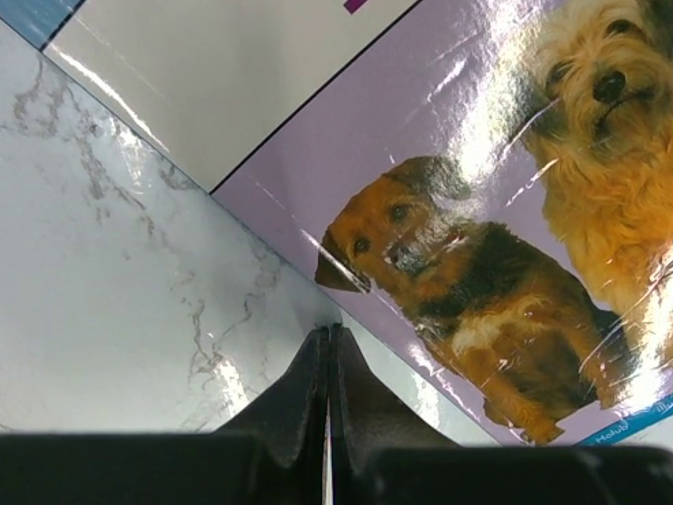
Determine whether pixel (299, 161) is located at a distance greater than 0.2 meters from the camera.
No.
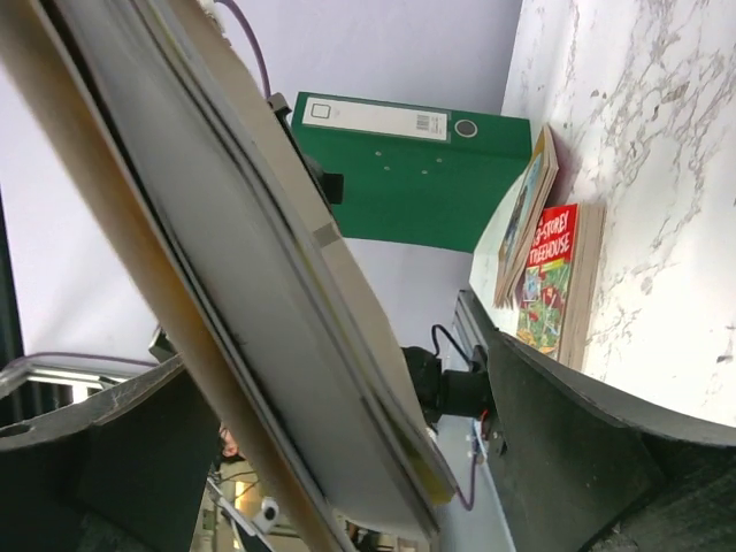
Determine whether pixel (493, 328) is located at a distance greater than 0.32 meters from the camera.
Yes.
